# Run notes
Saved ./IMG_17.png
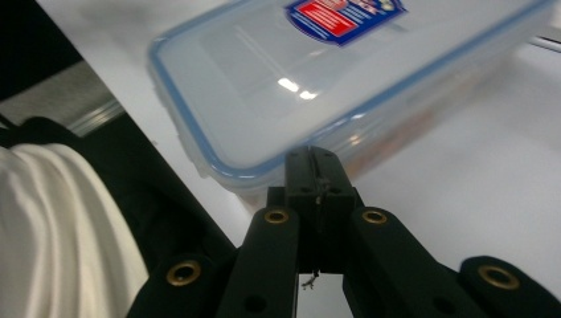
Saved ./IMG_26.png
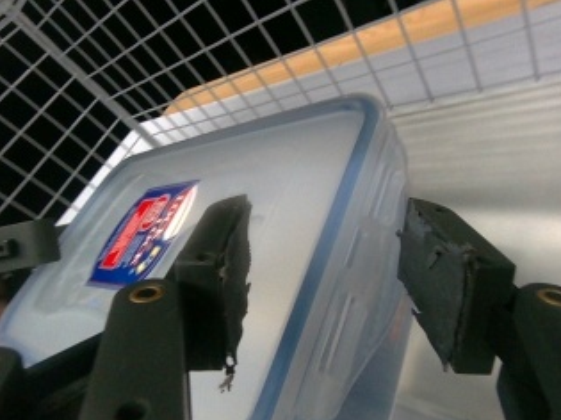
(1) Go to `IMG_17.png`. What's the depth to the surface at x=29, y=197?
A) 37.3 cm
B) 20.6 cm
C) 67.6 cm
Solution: B)
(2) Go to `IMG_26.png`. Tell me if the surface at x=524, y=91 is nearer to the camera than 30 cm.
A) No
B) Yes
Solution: B)
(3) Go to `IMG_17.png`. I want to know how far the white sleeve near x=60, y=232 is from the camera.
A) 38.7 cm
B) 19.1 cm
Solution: B)
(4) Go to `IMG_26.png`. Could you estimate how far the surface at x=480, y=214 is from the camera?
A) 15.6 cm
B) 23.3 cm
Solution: A)
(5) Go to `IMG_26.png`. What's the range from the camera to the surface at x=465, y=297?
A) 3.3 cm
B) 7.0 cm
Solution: B)
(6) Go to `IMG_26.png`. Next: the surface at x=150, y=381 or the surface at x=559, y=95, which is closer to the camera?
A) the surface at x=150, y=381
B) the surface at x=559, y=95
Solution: A)
